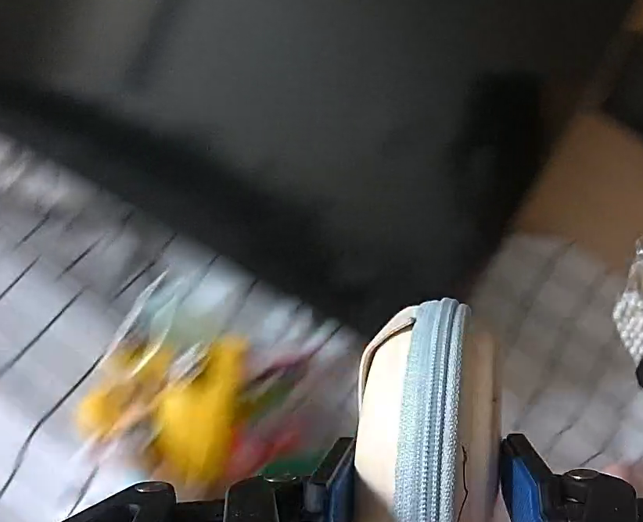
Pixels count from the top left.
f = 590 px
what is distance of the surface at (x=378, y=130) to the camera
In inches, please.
15.4 inches.
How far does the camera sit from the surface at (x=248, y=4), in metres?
0.388 metres.
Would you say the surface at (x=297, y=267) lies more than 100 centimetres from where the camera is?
No.
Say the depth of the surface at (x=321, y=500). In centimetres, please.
10.3 centimetres.
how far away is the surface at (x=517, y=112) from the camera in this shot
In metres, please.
0.359 metres.
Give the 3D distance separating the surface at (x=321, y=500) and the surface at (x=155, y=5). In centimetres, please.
40.9 centimetres.
